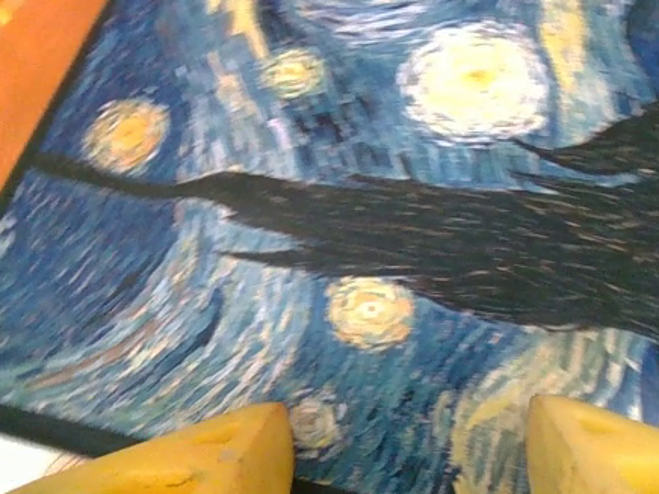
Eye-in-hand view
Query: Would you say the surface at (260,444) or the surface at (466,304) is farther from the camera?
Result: The surface at (466,304) lies farther out.
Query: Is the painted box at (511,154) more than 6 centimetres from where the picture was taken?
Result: Yes
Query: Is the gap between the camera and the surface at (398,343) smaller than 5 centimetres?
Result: No
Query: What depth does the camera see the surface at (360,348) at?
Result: Maybe 11.1 centimetres.
